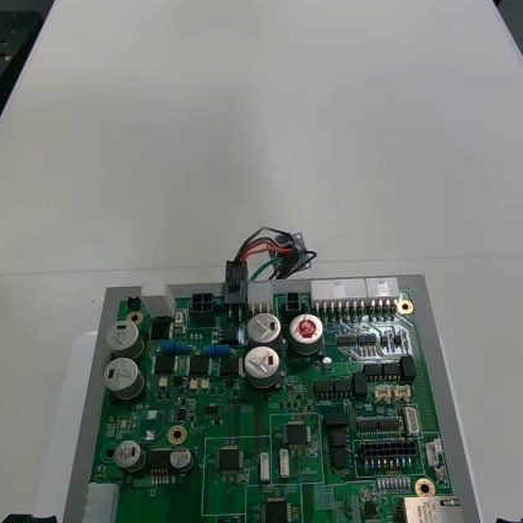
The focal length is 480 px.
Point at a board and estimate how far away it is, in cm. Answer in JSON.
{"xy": [355, 442], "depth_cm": 23.5}
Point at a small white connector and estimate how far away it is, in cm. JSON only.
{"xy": [101, 502], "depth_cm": 21.6}
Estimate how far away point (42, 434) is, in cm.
38.6
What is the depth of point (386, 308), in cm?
27.6
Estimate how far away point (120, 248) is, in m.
0.494
